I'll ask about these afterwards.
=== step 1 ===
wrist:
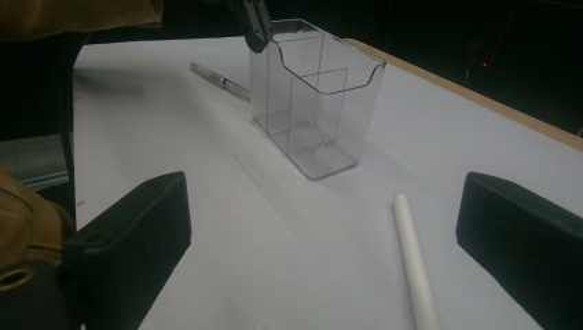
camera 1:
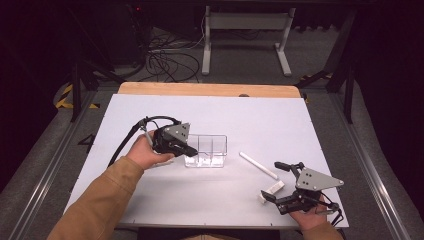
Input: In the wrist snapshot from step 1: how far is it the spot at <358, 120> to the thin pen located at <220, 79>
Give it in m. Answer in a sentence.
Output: From the spot at <358, 120> to the thin pen located at <220, 79> it is 0.235 meters.
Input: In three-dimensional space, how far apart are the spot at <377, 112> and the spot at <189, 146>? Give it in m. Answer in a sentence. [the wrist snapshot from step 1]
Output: In the real scene, the spot at <377, 112> and the spot at <189, 146> are separated by 0.241 meters, point to point.
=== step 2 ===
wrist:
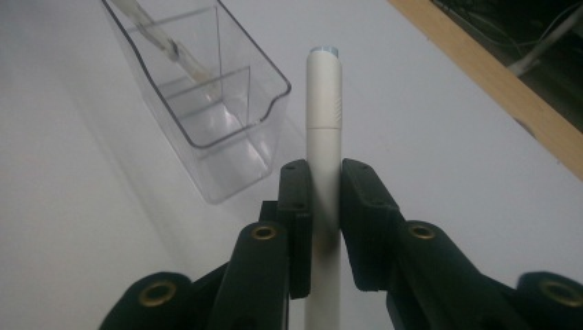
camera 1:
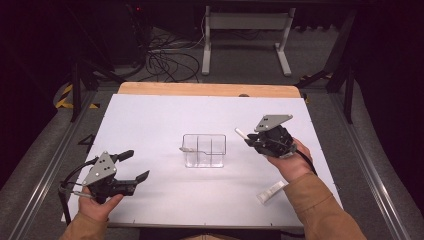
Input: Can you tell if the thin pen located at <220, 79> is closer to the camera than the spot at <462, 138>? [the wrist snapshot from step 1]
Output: no
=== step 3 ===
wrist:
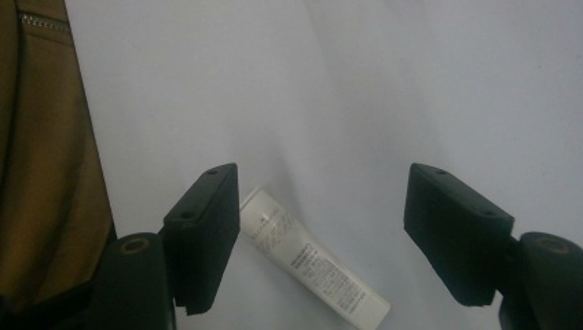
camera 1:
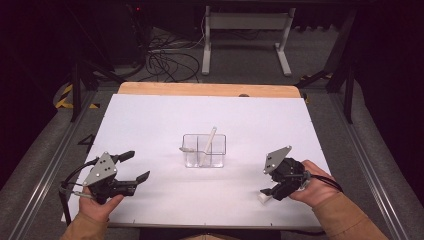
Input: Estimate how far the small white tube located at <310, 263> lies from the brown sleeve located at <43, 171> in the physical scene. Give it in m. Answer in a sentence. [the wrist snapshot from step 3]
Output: Between the brown sleeve located at <43, 171> and the small white tube located at <310, 263>, the distance is 0.179 meters.
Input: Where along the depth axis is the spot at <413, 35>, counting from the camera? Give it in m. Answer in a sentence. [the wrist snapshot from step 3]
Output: The range from the camera to the spot at <413, 35> is 0.187 meters.
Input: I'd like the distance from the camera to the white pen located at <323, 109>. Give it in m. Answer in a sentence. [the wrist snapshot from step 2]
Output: In camera coordinates, the white pen located at <323, 109> has a depth of 0.088 meters.
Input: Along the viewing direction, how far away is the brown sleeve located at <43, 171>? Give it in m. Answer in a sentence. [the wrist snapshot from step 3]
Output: The brown sleeve located at <43, 171> sits 0.189 meters from the camera.
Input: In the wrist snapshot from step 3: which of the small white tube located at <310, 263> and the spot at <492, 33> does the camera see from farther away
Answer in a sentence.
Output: Checking the small white tube located at <310, 263> against the spot at <492, 33>, the farther from the camera turns out to be the spot at <492, 33>.
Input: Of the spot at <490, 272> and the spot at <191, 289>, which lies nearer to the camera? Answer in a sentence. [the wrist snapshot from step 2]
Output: Comparing the spot at <490, 272> and the spot at <191, 289>, the smaller distance from the camera belongs to the spot at <191, 289>.
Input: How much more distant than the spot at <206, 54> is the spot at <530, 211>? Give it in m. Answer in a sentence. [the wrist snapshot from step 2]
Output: The difference in camera distance, the spot at <530, 211> minus the spot at <206, 54>, is 0.064 meters.
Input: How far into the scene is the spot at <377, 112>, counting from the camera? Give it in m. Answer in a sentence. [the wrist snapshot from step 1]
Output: Measured from the camera, the spot at <377, 112> is 0.393 meters away.
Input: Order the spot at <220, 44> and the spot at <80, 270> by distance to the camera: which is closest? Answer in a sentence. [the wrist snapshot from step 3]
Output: Measured from the camera, the closer of the spot at <220, 44> and the spot at <80, 270> is the spot at <220, 44>.
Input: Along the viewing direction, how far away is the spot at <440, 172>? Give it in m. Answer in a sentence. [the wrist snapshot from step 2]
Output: The estimated depth of the spot at <440, 172> from the camera is 0.282 meters.
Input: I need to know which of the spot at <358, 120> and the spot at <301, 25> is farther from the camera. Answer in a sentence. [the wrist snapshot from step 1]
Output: In terms of distance to the camera, between the spot at <358, 120> and the spot at <301, 25> the larger belongs to the spot at <301, 25>.
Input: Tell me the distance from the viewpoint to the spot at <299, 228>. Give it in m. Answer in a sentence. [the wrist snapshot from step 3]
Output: In camera coordinates, the spot at <299, 228> has a depth of 0.144 meters.
